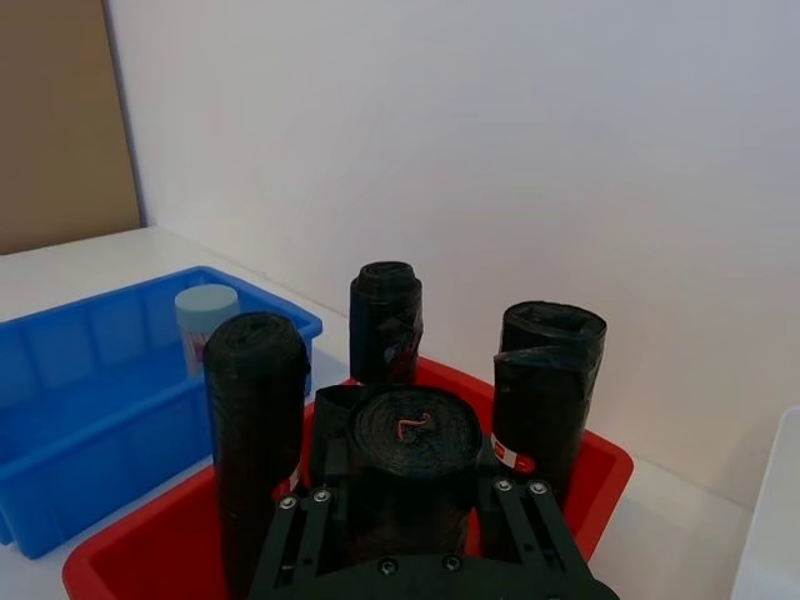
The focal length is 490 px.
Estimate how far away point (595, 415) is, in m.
0.40
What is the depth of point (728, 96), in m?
0.28
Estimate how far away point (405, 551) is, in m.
0.14
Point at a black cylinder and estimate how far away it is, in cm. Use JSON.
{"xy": [254, 356], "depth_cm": 18.6}
